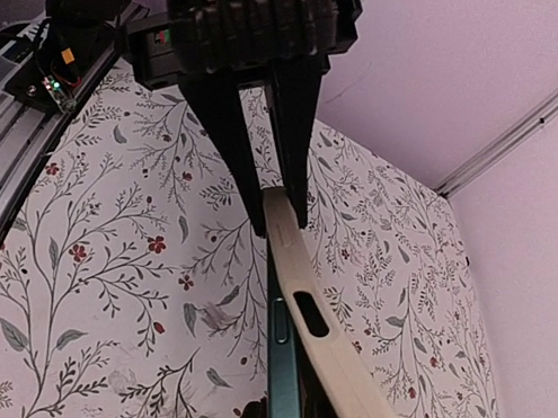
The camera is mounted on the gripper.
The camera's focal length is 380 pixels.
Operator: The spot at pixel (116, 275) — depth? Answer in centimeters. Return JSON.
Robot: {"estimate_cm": 31.2}
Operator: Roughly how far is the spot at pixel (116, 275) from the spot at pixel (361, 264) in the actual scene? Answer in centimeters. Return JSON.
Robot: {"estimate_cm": 31.7}
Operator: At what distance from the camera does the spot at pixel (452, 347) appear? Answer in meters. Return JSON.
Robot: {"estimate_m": 0.519}
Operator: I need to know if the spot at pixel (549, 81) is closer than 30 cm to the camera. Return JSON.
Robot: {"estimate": false}
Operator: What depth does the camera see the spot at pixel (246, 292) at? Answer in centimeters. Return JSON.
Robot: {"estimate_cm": 37.9}
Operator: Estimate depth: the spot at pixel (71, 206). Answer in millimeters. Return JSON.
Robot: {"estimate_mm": 320}
